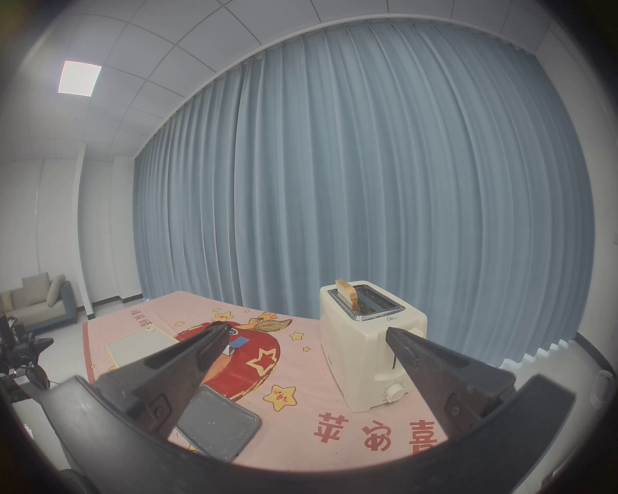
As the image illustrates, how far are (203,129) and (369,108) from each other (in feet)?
5.21

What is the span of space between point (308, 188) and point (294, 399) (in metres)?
0.98

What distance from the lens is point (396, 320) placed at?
8.39 inches

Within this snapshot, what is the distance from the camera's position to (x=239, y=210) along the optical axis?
1180 millimetres

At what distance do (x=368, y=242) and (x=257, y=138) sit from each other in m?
1.07

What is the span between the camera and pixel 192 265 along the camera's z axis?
59.94 inches

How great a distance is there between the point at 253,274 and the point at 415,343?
126.7cm

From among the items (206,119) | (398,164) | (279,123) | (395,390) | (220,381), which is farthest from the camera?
(206,119)

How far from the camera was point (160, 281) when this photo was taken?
192.2 cm

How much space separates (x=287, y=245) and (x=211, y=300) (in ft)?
1.83

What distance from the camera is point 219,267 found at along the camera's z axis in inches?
52.27

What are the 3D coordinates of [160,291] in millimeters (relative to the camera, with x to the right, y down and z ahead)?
(-2232, 676, 1960)

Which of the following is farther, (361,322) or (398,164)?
(398,164)

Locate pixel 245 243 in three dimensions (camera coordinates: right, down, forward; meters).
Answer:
(-0.474, -0.029, 1.201)

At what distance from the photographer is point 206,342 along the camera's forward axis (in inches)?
2.78

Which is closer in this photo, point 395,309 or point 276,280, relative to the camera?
point 395,309

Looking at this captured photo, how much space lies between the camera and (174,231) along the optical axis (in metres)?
1.61

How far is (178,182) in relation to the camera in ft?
4.99

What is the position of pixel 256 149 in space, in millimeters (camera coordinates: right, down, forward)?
(-381, -710, 1081)

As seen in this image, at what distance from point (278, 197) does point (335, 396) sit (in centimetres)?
109.1

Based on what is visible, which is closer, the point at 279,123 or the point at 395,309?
the point at 395,309

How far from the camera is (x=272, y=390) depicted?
257mm

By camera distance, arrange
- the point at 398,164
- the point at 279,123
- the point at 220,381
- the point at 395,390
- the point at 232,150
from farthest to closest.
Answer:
1. the point at 232,150
2. the point at 279,123
3. the point at 398,164
4. the point at 220,381
5. the point at 395,390
